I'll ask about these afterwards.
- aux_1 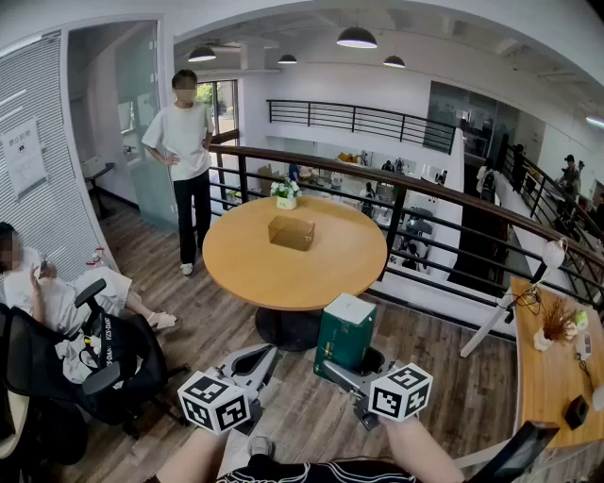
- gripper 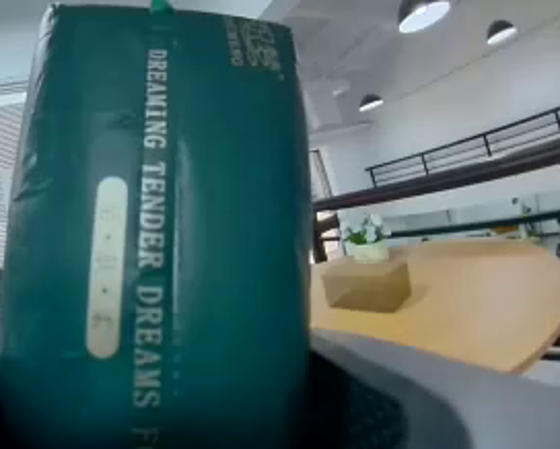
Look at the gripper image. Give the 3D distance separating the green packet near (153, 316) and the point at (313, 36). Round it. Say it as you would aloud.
one hundred eighty-four inches
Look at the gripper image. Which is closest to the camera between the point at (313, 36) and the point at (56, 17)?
the point at (56, 17)
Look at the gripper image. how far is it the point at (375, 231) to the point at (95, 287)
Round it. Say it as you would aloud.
forty inches
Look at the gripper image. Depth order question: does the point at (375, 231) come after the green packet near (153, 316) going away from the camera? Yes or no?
yes
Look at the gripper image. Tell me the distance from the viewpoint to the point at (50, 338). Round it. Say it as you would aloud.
two inches
